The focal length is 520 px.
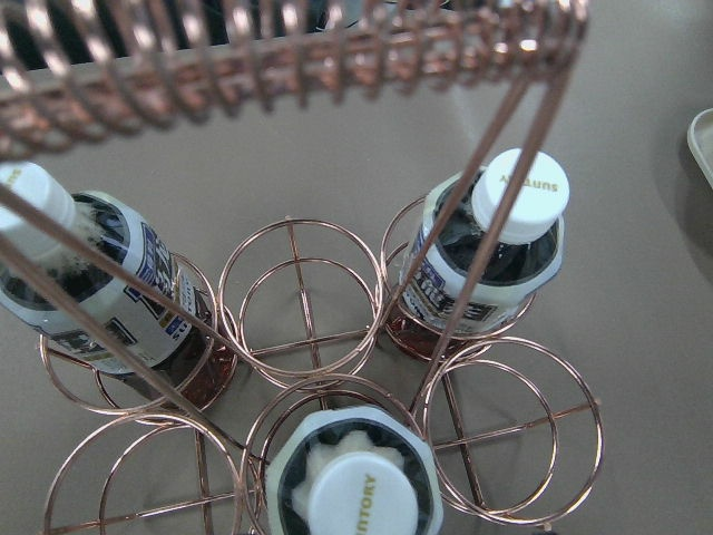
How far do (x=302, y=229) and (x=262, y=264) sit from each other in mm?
43

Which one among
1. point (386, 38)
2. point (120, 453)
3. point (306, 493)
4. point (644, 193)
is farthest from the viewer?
point (644, 193)

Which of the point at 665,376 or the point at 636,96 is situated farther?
the point at 636,96

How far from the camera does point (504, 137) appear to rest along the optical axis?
446 mm

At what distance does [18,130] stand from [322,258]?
32.9 centimetres

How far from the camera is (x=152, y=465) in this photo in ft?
1.114

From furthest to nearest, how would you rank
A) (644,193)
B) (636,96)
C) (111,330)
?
(636,96) > (644,193) > (111,330)

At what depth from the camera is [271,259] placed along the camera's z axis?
39.8cm

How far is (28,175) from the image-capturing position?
0.570 ft

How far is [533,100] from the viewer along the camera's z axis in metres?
0.463

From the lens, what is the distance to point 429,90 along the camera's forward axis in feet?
1.521

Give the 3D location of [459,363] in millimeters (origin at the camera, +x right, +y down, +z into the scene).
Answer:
(63, 57, 317)

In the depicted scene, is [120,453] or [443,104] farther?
[443,104]

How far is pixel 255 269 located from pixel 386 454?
25.0 centimetres

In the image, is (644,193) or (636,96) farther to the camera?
(636,96)

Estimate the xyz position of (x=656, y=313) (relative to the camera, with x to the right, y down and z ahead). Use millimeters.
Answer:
(227, 33, 392)

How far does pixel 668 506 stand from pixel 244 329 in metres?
0.312

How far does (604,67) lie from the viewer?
0.480 meters

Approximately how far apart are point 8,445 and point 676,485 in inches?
17.56

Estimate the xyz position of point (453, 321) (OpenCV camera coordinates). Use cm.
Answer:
(3.7, 2.0, 19.9)

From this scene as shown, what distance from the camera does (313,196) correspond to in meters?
0.419

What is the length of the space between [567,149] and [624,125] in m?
0.061

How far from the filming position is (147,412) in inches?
10.35
